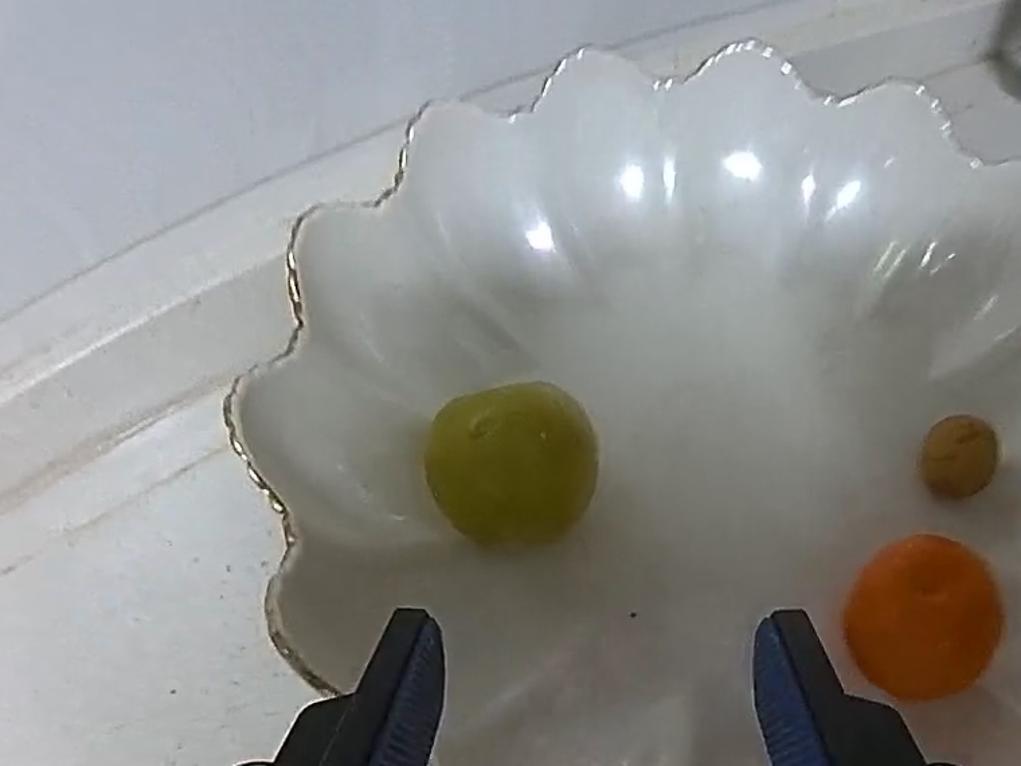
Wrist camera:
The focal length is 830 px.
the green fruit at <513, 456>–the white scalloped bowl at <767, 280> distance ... 14 cm
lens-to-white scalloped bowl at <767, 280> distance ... 30 cm
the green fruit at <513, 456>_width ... 5 cm
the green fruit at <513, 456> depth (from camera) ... 22 cm
